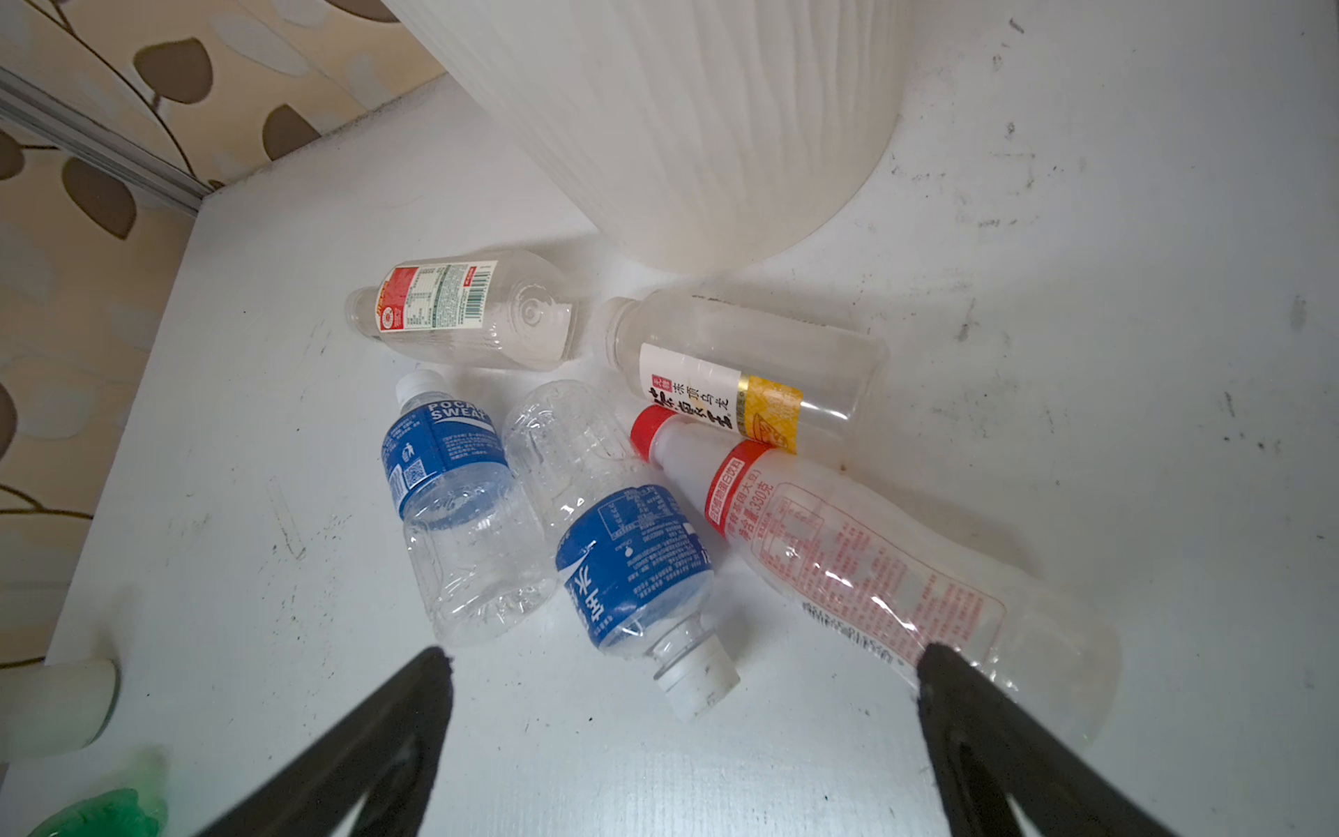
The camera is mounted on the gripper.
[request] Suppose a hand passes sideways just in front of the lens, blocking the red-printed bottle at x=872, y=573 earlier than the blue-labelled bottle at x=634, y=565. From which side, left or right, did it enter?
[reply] Right
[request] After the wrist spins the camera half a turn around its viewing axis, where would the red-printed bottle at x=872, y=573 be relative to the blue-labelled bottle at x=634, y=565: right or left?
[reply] Left
